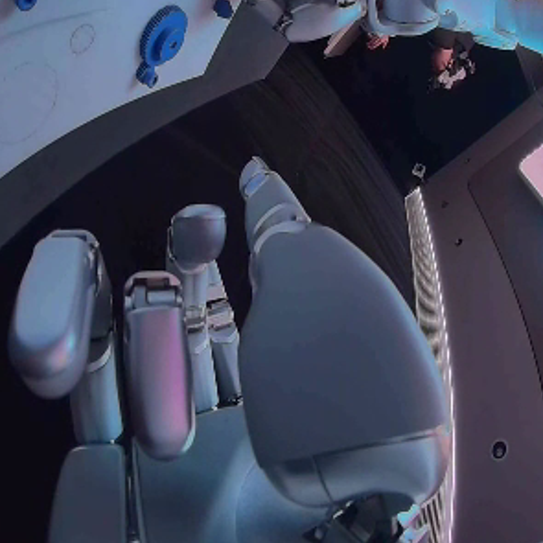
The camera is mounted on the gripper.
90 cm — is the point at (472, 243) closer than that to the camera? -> No.
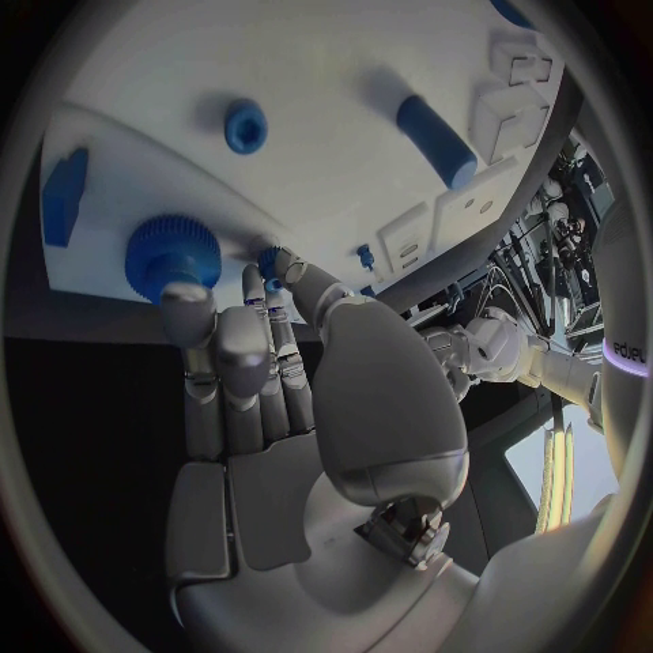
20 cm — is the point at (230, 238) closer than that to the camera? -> Yes.
